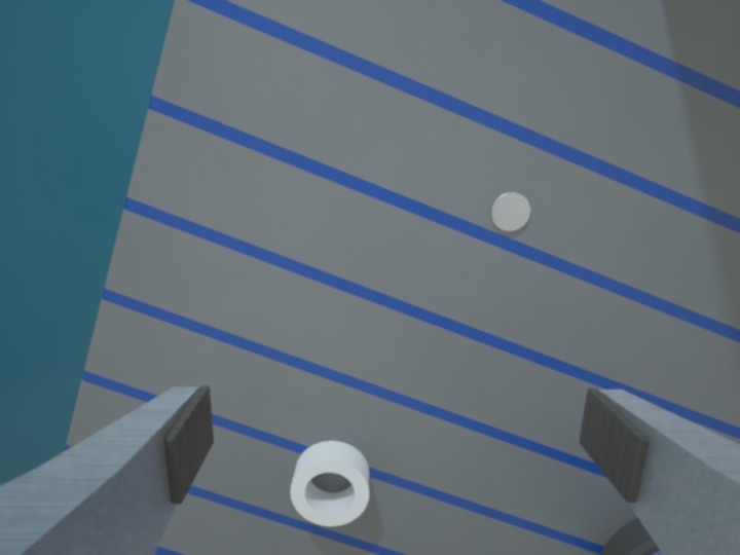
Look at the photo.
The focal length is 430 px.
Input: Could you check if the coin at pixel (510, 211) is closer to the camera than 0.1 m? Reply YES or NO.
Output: NO
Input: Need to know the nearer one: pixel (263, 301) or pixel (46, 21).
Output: pixel (263, 301)
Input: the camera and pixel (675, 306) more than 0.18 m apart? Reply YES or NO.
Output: YES
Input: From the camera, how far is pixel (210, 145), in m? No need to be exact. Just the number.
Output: 0.24
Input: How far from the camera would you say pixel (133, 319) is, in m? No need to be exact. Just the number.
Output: 0.27
